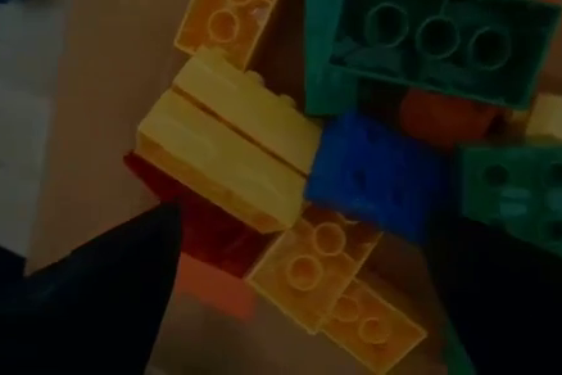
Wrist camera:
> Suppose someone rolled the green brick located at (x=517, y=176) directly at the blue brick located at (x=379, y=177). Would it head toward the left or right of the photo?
Left
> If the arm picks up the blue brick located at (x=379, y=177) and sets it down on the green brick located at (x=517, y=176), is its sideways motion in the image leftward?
No
